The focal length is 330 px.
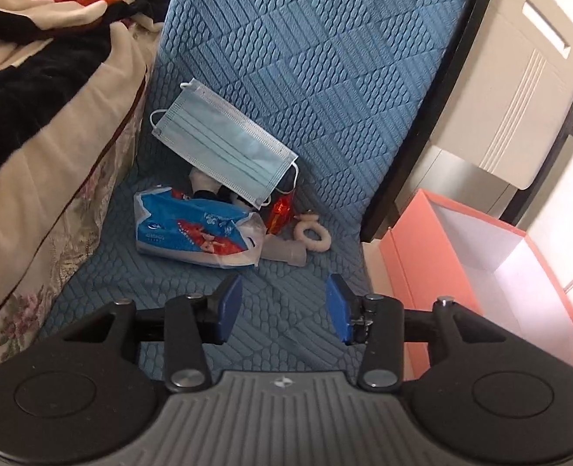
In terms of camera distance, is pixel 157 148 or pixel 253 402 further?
pixel 157 148

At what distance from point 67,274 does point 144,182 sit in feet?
0.611

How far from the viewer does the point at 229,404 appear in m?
0.055

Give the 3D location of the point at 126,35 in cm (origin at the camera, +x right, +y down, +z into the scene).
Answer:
(-20.5, -24.6, 32.2)

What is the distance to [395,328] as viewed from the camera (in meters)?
0.084

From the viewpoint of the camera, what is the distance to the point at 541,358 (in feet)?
0.186

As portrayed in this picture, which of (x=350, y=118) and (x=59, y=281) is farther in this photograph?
(x=350, y=118)

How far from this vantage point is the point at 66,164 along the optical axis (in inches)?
9.02

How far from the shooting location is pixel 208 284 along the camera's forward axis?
13.87 inches

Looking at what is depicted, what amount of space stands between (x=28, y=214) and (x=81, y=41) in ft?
0.760

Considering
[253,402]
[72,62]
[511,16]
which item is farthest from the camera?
[511,16]

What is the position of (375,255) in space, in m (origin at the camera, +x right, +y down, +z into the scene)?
(0.144, 0.038, 0.515)

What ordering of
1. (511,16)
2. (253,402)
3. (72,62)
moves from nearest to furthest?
(253,402) < (72,62) < (511,16)

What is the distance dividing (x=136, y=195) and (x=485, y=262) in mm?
628

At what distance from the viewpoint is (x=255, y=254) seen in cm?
37.7

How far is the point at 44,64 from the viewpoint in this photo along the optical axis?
0.222 meters

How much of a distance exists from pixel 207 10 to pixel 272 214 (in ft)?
0.897

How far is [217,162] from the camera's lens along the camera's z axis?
0.419 metres

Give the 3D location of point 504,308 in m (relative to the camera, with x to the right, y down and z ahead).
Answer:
(0.427, 0.157, 0.526)

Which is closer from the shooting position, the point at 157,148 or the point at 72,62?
the point at 72,62

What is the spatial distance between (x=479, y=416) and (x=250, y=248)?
0.336 metres

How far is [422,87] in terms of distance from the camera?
1.262 feet

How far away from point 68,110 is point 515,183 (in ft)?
2.297
